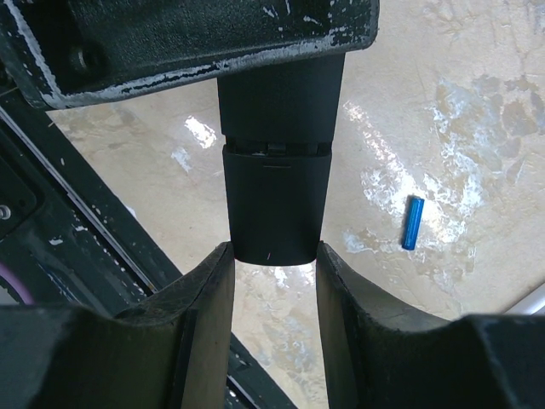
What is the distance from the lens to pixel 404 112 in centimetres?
25.6

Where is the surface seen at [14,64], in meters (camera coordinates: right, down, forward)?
(-0.060, -0.033, 0.075)

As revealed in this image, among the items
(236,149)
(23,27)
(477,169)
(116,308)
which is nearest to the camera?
(23,27)

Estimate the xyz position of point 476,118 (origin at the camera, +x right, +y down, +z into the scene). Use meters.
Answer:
(0.150, -0.069, 0.252)

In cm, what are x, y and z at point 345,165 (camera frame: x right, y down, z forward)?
(5.3, -3.5, 27.0)

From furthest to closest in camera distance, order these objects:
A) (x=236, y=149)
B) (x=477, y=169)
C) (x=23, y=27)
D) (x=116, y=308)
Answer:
(x=116, y=308)
(x=477, y=169)
(x=236, y=149)
(x=23, y=27)

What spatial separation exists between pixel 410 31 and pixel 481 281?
0.208 m

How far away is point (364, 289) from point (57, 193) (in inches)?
12.02

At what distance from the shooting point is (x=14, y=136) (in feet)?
0.957

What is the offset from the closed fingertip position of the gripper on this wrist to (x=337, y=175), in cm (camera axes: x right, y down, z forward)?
(4.9, -4.6, 12.2)

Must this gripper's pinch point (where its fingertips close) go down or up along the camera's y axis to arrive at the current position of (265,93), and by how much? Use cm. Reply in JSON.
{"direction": "up", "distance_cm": 5.4}

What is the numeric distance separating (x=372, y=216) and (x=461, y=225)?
0.237 feet

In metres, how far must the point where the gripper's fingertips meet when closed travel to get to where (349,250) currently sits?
0.149

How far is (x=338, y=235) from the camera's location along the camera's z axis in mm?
283

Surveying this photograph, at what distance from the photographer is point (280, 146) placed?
116mm

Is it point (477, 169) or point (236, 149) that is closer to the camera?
point (236, 149)

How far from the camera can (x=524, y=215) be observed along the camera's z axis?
0.264 metres

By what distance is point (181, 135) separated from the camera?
0.907 feet

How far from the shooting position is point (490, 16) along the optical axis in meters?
0.237

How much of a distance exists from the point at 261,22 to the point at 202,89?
0.662 feet

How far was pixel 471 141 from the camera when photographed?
0.841 feet

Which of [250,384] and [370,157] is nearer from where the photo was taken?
[370,157]

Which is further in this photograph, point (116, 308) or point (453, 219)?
point (116, 308)

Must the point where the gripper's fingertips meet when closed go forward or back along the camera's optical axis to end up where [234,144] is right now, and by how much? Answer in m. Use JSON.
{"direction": "back", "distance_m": 0.030}

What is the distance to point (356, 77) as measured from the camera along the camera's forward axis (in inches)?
10.01

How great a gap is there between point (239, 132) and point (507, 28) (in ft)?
0.789

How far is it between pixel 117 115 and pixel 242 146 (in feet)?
0.688
